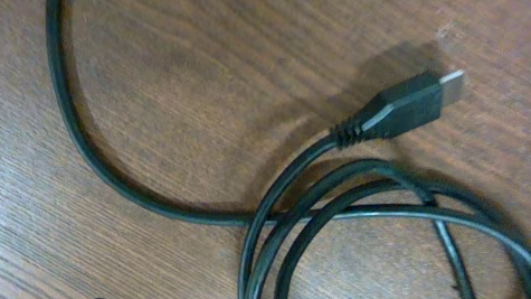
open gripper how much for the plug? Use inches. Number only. 0.7
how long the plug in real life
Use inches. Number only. 2.4
